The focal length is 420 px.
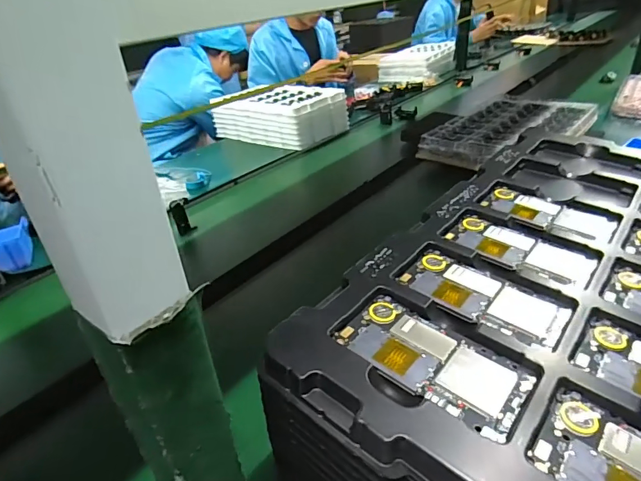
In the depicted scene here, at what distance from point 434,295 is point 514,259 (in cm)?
9.7

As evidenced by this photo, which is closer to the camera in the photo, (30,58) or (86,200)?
(30,58)

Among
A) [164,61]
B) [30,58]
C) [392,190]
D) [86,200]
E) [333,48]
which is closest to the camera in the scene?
[30,58]

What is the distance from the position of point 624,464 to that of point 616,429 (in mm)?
21

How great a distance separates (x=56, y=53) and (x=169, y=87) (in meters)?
1.578

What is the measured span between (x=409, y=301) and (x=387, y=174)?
2.498 ft

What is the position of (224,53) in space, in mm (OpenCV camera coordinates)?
(-391, -760, 1697)

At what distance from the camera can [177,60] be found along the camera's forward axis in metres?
1.622

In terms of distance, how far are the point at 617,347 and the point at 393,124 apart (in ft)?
4.149

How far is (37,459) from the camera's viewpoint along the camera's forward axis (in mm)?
523

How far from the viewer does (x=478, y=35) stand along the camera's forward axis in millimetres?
2356

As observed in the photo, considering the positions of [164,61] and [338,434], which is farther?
[164,61]

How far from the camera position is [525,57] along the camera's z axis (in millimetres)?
2389

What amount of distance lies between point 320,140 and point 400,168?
1.081 feet

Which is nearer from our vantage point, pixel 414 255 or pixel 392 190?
pixel 414 255

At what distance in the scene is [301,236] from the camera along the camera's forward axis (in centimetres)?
86.0

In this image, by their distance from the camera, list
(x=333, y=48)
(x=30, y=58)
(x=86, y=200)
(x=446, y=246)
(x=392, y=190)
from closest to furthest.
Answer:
(x=30, y=58)
(x=86, y=200)
(x=446, y=246)
(x=392, y=190)
(x=333, y=48)

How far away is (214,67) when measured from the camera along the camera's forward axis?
1.657 m

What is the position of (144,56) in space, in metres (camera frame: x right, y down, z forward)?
(-0.701, -0.735, 1.670)

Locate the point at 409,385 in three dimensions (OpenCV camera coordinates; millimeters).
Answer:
(57, 94, 271)

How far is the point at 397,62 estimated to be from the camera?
2.037 m

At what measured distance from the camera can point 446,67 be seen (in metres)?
1.982

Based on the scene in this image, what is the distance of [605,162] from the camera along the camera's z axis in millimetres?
559
